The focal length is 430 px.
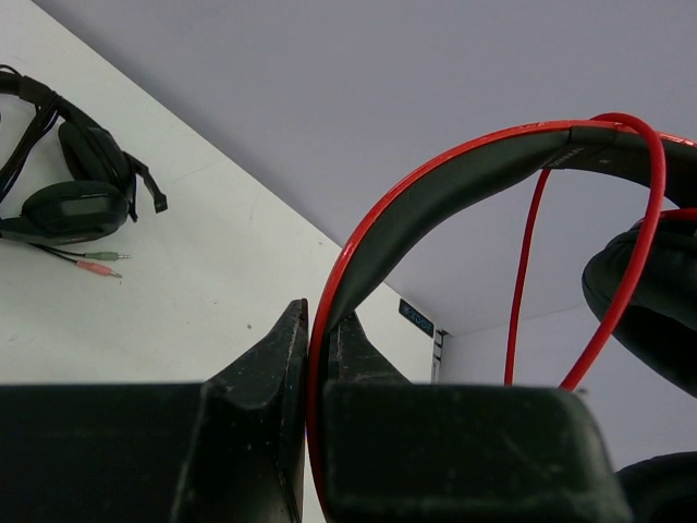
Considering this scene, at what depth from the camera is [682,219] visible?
0.133 meters

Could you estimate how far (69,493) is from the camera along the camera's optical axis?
0.030 metres

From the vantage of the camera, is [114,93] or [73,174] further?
[114,93]

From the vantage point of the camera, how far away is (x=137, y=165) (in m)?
0.455

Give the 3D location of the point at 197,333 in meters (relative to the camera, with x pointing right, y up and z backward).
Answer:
(-0.171, -0.082, -0.511)

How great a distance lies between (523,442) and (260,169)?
0.654 meters

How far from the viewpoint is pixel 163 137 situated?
0.564 metres

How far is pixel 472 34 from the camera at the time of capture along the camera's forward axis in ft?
1.442

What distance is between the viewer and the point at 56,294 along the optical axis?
16.53 inches

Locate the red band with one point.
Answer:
(436, 196)

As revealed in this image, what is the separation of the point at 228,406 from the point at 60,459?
14mm

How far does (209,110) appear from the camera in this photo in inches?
23.11

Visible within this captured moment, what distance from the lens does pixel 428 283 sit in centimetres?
78.8

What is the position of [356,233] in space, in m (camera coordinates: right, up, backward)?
(0.005, 0.009, -0.124)

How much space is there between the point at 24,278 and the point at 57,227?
0.211 ft

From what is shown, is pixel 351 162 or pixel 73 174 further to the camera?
pixel 351 162

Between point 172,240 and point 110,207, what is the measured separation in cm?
11.5

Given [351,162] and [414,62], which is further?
[351,162]
